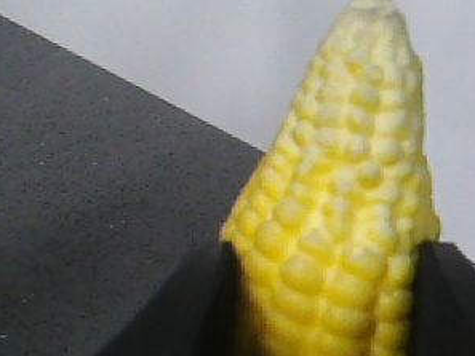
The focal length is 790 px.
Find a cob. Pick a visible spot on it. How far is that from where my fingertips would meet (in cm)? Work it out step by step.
Where the fingertips would meet: at (328, 301), depth ≈ 12.0 cm
Cob: at (325, 227), depth ≈ 10.3 cm
Ahead = object depth − fingertip depth = 10.3 − 12.0 = -1.7 cm
Right of the fingertips ≈ 0.0 cm
Down from the fingertips ≈ -1.4 cm
Total distance = √(ahead² + right² + down²) = √((-1.7)² + 0.0² + (-1.4)²) = 2.2 cm
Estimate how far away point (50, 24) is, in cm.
82.0
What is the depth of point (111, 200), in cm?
64.7
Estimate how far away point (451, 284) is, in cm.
9.6
